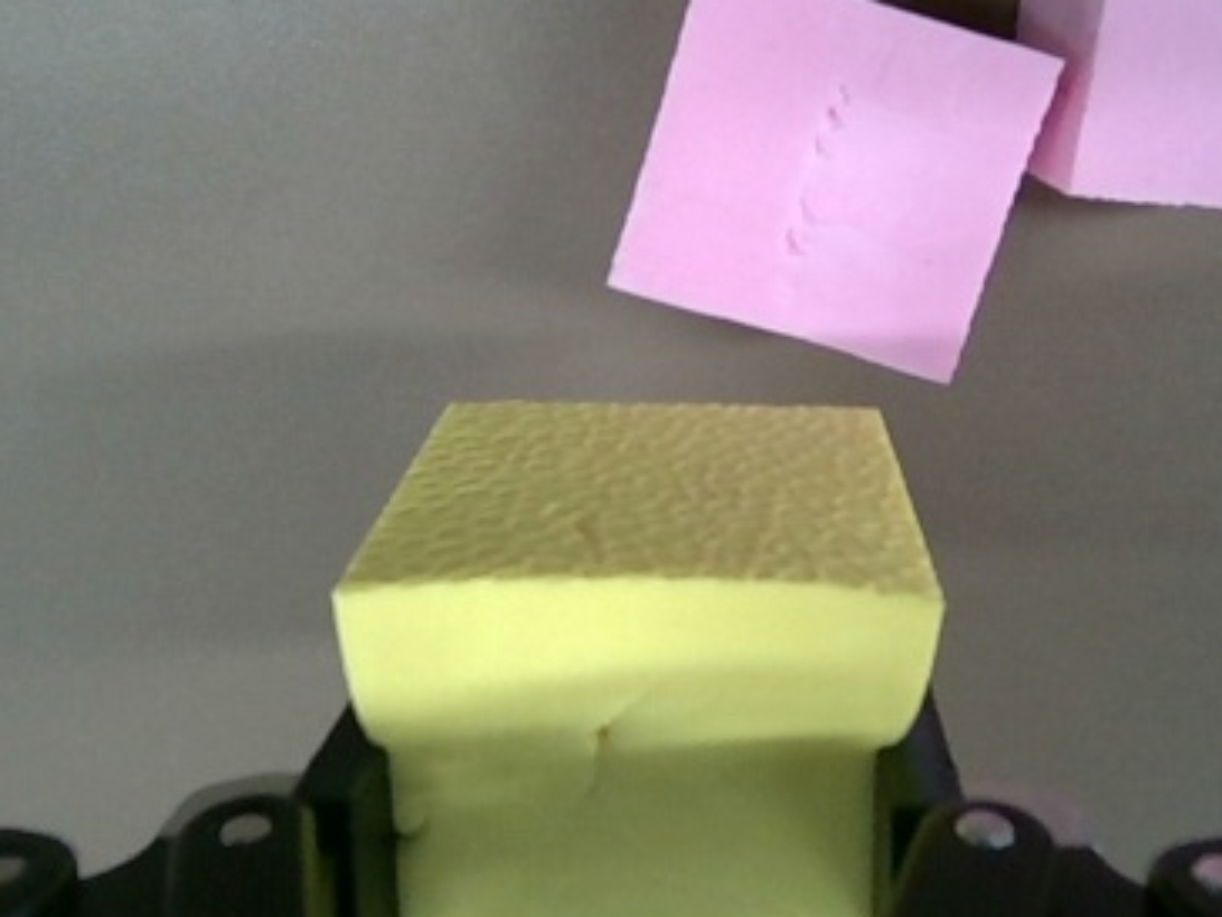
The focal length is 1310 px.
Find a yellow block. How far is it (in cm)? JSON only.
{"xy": [639, 626], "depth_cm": 13.0}
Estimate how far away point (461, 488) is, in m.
0.154
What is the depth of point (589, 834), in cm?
13.4
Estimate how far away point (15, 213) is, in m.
0.282
